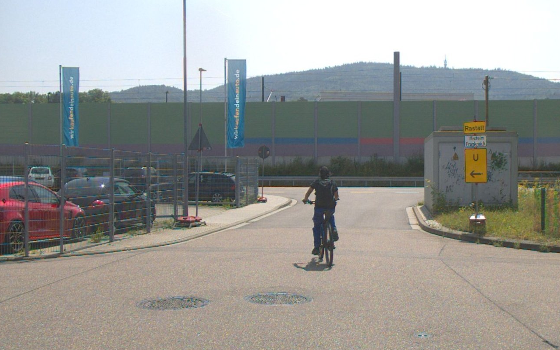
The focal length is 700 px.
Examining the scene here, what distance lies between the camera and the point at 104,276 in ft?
34.7

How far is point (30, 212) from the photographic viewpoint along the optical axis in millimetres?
13996

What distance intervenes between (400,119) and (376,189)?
47.0 feet

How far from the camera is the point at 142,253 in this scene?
14.1 m

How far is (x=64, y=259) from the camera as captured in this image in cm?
1330

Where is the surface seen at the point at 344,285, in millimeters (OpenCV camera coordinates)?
(885, 1449, 9646)

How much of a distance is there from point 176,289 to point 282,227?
11.9 m

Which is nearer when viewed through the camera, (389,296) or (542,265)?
(389,296)

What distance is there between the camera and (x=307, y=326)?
704 cm

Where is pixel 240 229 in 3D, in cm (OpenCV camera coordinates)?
(-113, 149, 2050)

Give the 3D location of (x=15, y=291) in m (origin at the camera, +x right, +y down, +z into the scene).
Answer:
(-3.42, 1.45, 9.40)

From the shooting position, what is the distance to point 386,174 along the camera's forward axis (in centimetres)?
5890

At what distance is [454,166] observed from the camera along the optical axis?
2514 centimetres

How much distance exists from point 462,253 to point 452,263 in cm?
175

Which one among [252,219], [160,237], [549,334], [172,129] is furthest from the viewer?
[172,129]

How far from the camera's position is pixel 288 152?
202 feet

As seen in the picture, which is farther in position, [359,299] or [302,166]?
[302,166]

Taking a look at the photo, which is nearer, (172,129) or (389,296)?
(389,296)

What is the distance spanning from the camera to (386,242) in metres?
16.0

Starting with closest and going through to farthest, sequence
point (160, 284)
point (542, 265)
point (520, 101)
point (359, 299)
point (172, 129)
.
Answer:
point (359, 299) → point (160, 284) → point (542, 265) → point (520, 101) → point (172, 129)

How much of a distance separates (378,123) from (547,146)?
1426cm

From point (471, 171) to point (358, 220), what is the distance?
5884 mm

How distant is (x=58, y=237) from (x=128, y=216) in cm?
210
